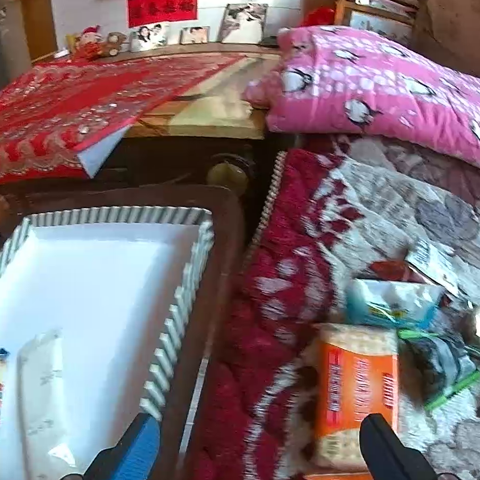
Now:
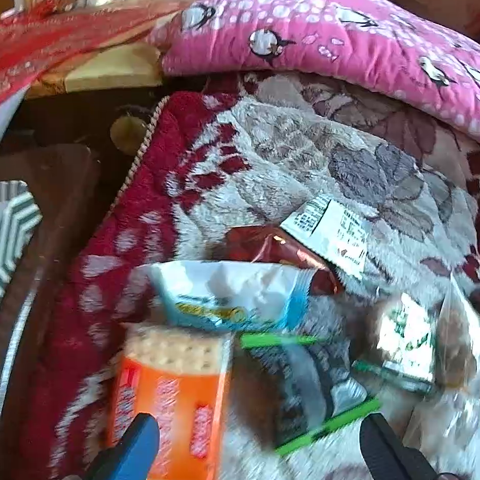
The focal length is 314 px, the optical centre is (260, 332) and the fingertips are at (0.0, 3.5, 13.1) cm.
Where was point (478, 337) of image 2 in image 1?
out of view
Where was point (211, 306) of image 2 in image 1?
[387, 309]
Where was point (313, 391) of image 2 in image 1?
[449, 361]
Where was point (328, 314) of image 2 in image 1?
[442, 319]
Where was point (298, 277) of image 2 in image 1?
[437, 291]
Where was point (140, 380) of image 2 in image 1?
[343, 360]
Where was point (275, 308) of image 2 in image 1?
[425, 311]
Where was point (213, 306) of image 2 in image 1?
[388, 309]
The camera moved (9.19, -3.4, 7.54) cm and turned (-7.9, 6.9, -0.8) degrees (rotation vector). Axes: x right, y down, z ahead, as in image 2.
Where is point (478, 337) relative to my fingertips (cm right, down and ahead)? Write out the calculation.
Same point in image 1: out of view, so can't triangulate
Depth by eye ~ 16.4 cm
Right of the camera ~ 13.8 cm
Down from the camera ~ 0.3 cm
From the fingertips = (right, down, depth) - fingertips = (13.8, 0.3, 16.4) - (0.0, 3.5, 13.1) = (13.8, -3.2, 3.3) cm
Would the fingertips close on that exact spot? no
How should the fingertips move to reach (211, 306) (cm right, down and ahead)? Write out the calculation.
Same point in image 1: (387, 309)
Lens distortion: too large to triangulate
Depth by eye ~ 15.0 cm
Right of the camera = (x - centre x) * depth / focal length = (211 - 260) * 15.0 / 314 = -2.3 cm
Down from the camera = (y - centre y) * depth / focal length = (306 - 332) * 15.0 / 314 = -1.2 cm
From the fingertips = (right, down, depth) - fingertips = (-2.3, -1.2, 15.0) - (0.0, 3.5, 13.1) = (-2.3, -4.7, 1.9) cm
Would the fingertips close on that exact spot? no
